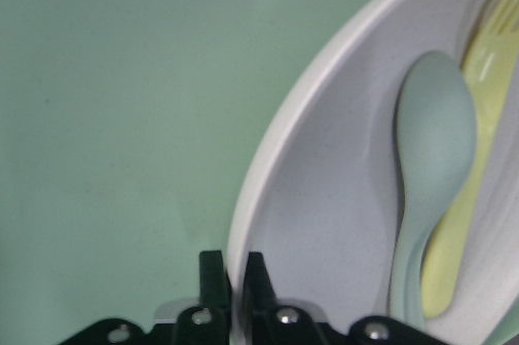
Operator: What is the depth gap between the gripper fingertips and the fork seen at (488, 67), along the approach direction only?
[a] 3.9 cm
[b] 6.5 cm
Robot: [a] 3.9 cm
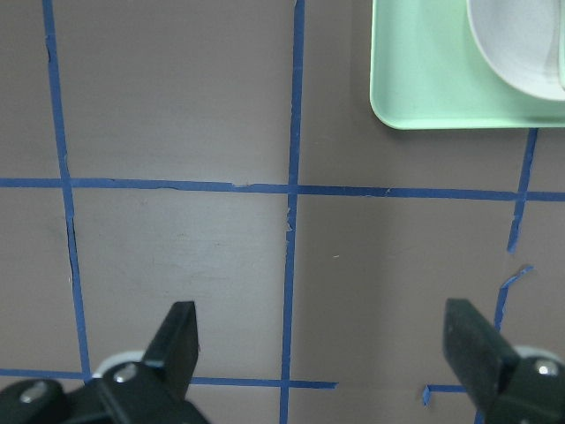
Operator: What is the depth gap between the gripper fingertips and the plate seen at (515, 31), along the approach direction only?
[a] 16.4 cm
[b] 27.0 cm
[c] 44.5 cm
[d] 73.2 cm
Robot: [b] 27.0 cm
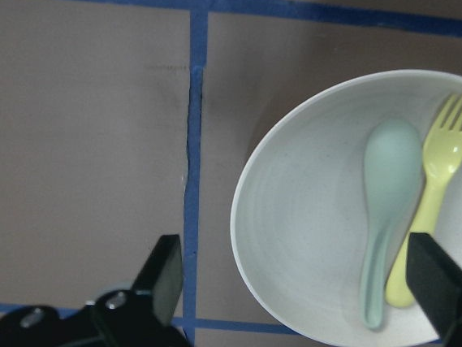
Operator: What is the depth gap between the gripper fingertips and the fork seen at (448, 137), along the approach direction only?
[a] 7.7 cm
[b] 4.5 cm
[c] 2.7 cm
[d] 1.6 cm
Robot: [a] 7.7 cm
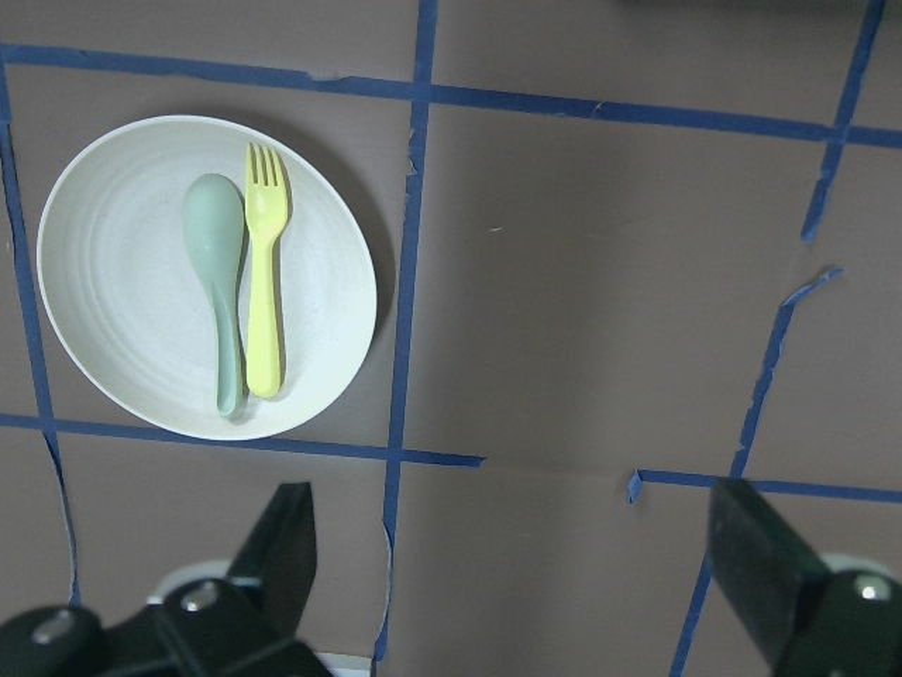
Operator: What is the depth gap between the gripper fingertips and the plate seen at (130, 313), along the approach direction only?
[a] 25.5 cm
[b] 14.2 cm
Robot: [a] 25.5 cm
